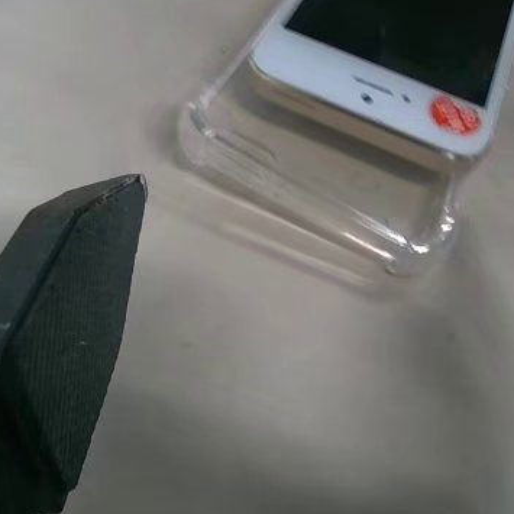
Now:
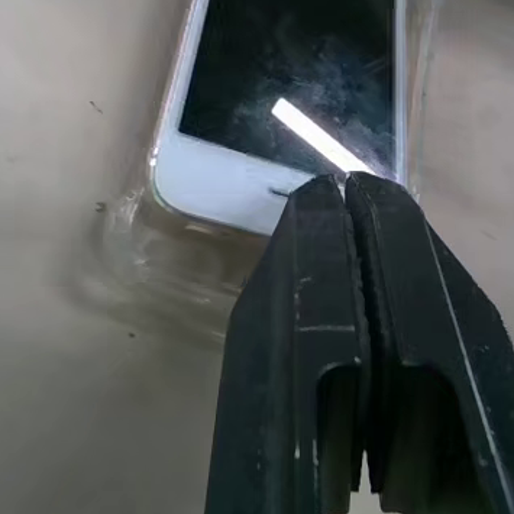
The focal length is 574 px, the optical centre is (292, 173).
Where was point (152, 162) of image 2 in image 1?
moved
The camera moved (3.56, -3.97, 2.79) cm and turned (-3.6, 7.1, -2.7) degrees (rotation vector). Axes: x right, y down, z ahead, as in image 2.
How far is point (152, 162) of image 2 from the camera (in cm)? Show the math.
Same point in image 1: it moved, so can't triangulate
Estimated depth: about 10.2 cm
